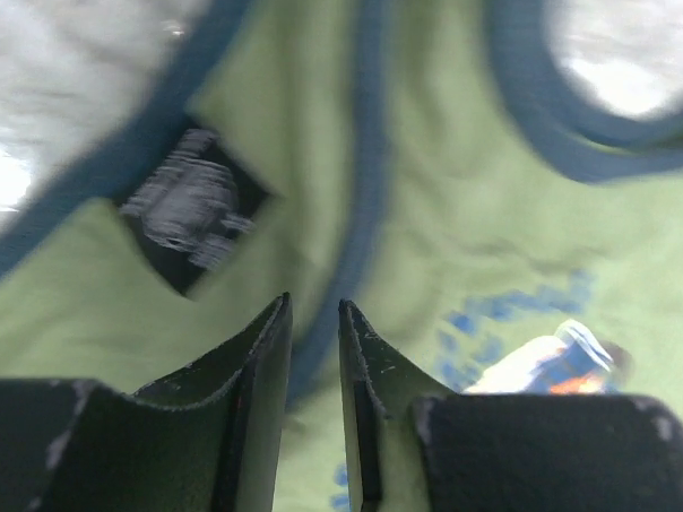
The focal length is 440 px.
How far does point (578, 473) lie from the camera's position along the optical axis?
0.030 meters

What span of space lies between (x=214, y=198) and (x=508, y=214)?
0.140m

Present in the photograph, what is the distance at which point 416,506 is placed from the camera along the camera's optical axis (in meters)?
0.042

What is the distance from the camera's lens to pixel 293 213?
0.166 m

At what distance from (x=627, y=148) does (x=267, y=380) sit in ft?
0.740

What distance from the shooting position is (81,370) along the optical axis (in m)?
0.157

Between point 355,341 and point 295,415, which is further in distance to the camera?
point 295,415

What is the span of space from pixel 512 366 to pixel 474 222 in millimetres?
112

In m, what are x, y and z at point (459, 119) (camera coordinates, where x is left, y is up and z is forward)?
(-0.048, 0.056, 0.181)

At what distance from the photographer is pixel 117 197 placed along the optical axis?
0.137m

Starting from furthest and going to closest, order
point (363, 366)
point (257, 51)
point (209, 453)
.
point (257, 51) → point (363, 366) → point (209, 453)

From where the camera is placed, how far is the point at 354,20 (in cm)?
14.5

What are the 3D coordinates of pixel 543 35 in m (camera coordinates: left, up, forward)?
(-0.081, 0.089, 0.178)

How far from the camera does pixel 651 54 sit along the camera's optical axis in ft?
0.691

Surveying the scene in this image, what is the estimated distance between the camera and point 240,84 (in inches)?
5.44

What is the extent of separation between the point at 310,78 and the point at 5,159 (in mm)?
94

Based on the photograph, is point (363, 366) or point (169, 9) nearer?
point (363, 366)

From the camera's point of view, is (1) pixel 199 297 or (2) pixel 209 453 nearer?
(2) pixel 209 453

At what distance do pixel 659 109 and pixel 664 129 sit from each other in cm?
1.5

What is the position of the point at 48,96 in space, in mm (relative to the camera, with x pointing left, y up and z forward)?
(80, 44, 118)

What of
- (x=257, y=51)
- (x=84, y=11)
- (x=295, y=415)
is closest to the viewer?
(x=84, y=11)

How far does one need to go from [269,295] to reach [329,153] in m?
0.061

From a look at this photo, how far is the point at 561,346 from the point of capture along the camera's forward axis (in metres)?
0.285
